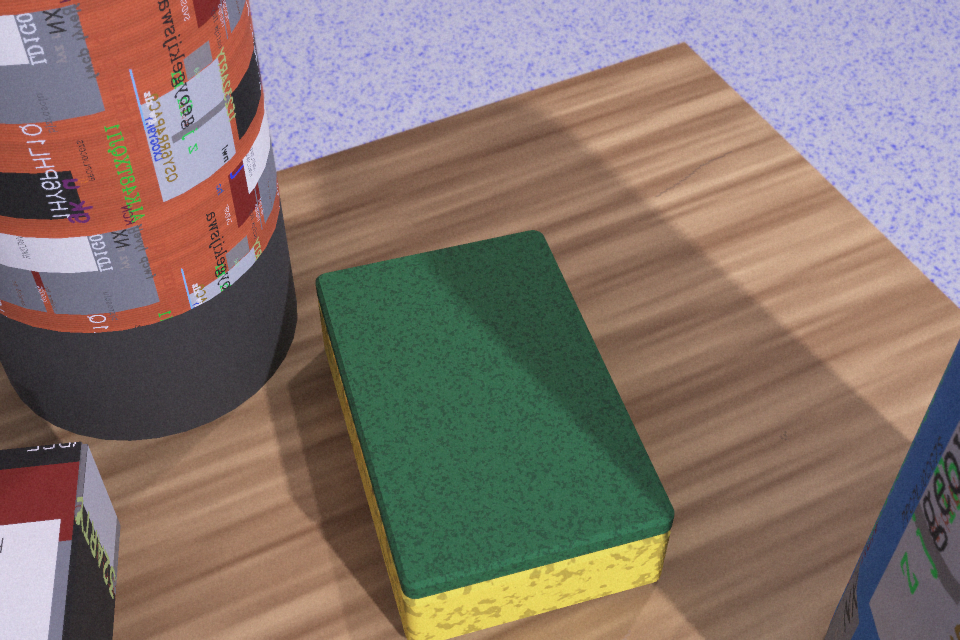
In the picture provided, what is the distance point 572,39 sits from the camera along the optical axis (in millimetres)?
1993

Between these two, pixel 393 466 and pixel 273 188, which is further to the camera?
pixel 273 188

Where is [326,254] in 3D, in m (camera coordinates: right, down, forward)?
(-0.043, -0.018, 0.338)

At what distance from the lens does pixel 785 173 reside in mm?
361

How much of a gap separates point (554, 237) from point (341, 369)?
91mm

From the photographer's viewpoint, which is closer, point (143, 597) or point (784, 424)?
point (143, 597)

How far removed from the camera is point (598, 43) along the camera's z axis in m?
1.986

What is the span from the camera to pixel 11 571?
0.235m

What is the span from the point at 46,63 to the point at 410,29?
1.848 metres

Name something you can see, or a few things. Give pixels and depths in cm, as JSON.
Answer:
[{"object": "sponge", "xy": [489, 436], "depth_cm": 26.4}]

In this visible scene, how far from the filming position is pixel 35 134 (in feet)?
0.737

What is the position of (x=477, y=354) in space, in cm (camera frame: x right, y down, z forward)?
(-0.1, 0.8, 27.9)

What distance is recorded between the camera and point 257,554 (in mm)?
275

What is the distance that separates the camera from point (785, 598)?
0.269m

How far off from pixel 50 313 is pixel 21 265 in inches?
0.57

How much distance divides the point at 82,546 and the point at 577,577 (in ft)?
0.331

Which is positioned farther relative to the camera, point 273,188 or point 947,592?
point 273,188

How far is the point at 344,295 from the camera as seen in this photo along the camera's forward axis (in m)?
0.291
